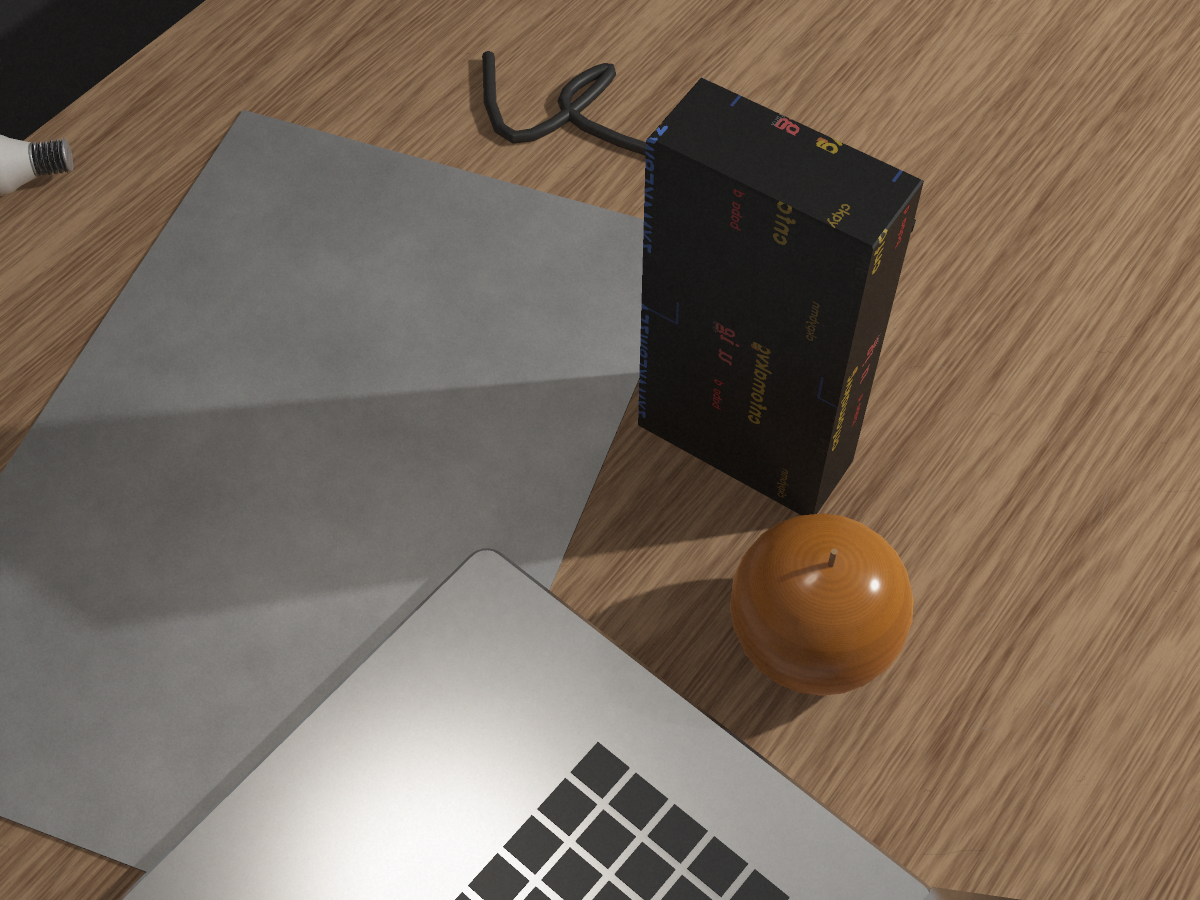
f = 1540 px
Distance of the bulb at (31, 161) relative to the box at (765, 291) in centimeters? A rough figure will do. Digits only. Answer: 39
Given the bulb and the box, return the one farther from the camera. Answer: bulb
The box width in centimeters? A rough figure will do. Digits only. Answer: 9
